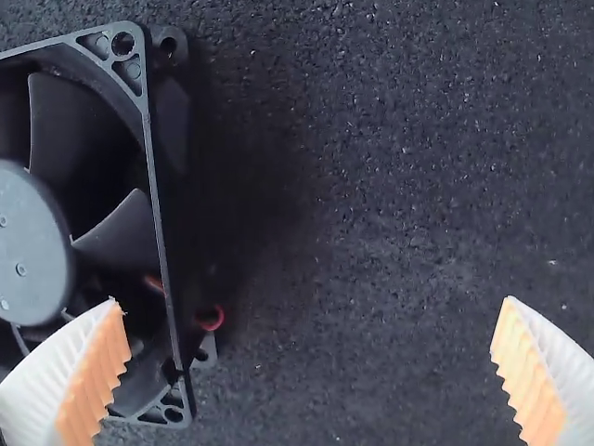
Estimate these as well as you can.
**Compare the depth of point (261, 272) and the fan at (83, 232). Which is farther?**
Point (261, 272)

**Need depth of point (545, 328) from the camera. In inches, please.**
4.2 inches

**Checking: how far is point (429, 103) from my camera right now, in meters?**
0.117 meters

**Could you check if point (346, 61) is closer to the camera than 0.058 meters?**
No

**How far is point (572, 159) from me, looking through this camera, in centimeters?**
11.8 centimeters

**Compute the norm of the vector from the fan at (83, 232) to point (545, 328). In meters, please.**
0.109 meters

